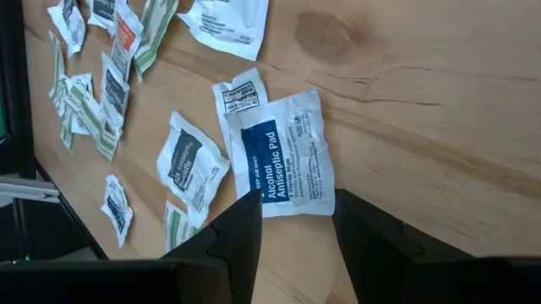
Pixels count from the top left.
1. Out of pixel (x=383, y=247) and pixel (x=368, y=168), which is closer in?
Pixel (x=383, y=247)
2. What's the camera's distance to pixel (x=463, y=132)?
3 inches
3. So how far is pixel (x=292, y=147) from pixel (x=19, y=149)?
19 inches
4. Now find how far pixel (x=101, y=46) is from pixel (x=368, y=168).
9 inches
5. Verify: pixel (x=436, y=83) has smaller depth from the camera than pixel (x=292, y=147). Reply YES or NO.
YES
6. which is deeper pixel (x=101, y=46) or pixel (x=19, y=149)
Pixel (x=19, y=149)
